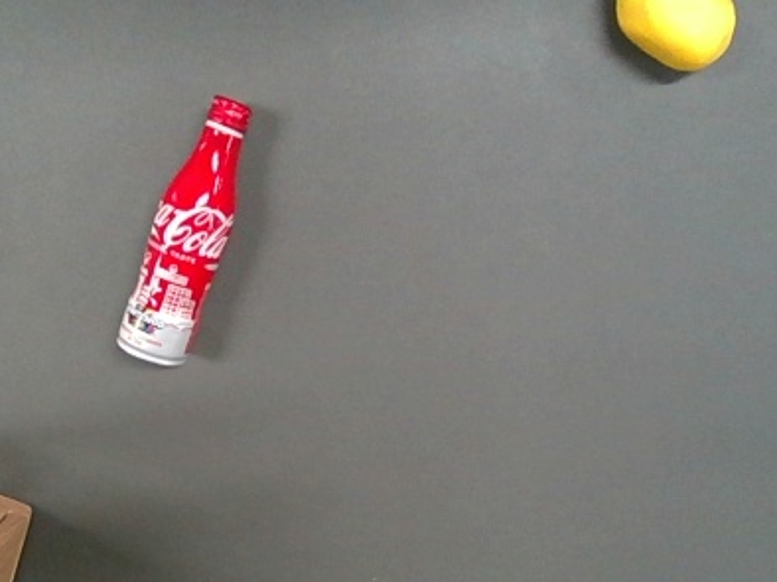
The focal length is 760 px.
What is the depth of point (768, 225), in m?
0.547
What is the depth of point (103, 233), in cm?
56.0
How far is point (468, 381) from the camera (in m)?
0.583
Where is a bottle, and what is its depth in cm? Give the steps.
Location: (194, 221)
Edge pixels: (148, 359), (234, 101)
Apparent span = sqrt((234 - 148)^2 + (359 - 101)^2) = 272 px
Actual span: about 18.5 cm
Distance from the camera = focal length * actual span / apparent span = 760 * 18.5 / 272 = 51.7 cm
